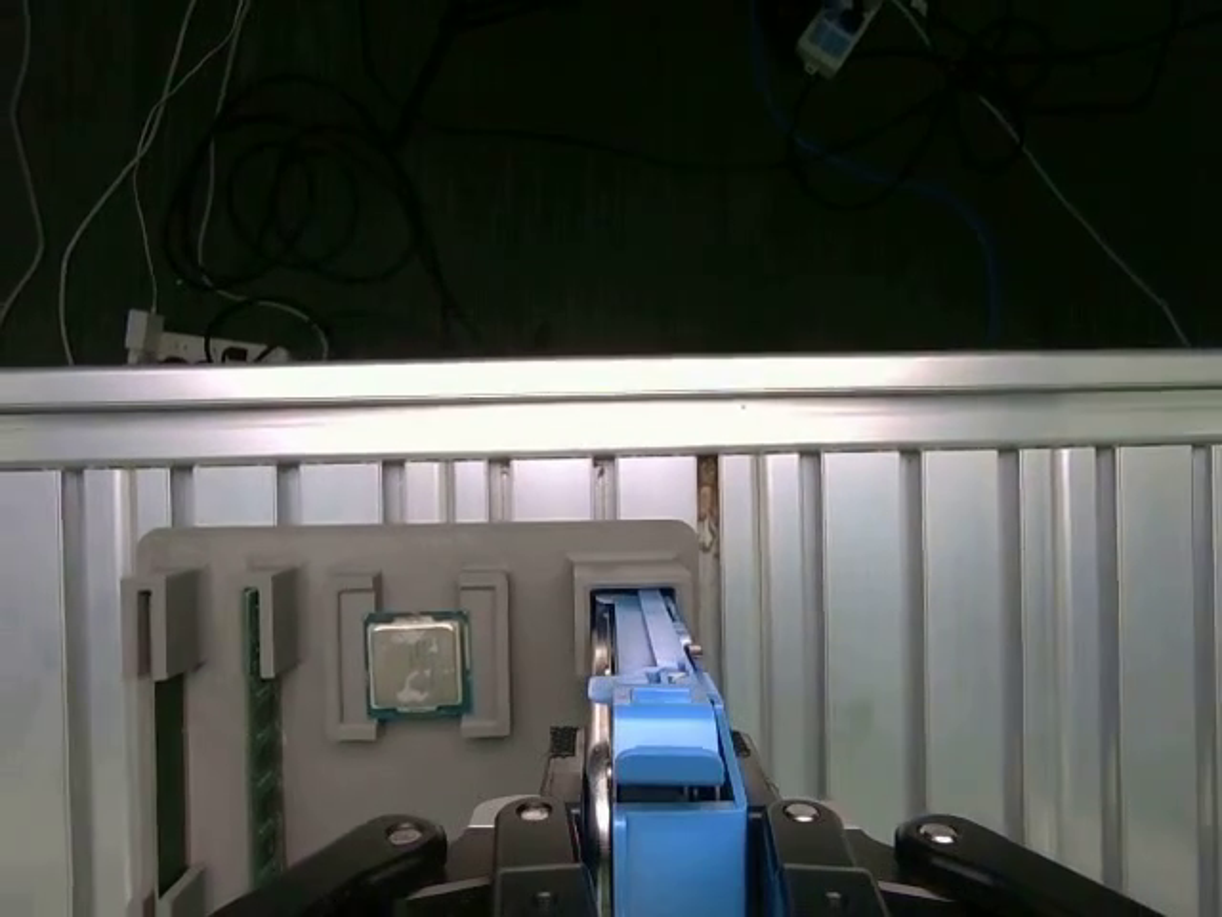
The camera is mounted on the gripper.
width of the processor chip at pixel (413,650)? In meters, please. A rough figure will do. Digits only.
0.04

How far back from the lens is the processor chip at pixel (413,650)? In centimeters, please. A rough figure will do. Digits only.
27

